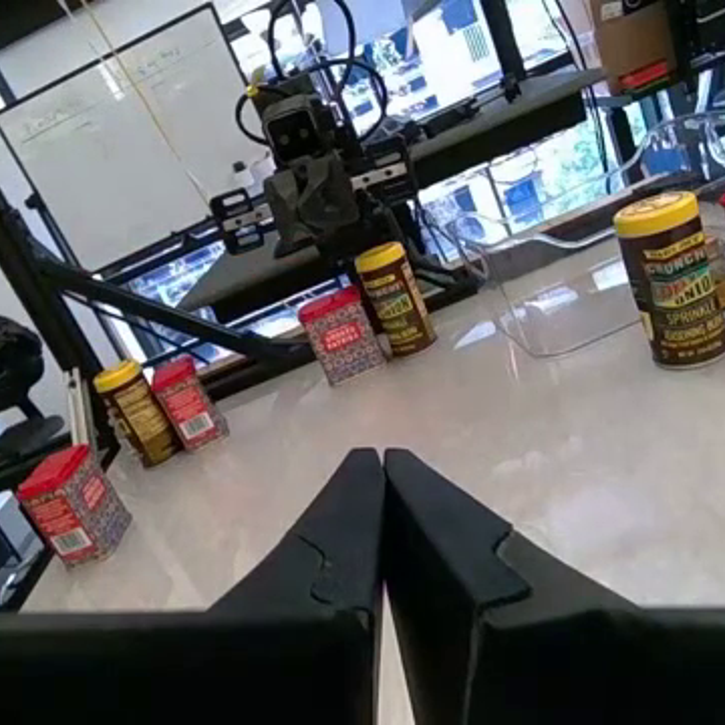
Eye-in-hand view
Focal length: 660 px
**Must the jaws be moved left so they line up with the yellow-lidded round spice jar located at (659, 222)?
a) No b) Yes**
a

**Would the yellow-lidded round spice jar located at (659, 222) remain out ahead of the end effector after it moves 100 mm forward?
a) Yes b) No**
a

